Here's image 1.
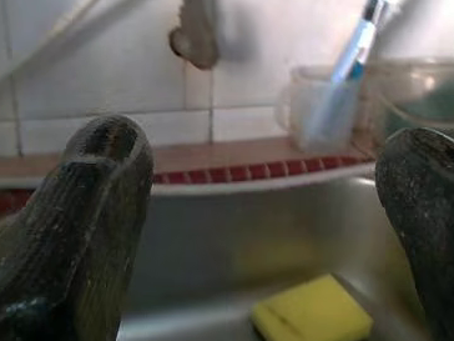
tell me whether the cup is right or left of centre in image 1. right
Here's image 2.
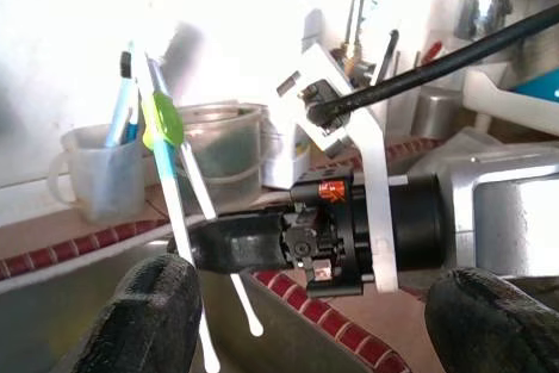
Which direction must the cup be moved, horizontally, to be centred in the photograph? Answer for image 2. right
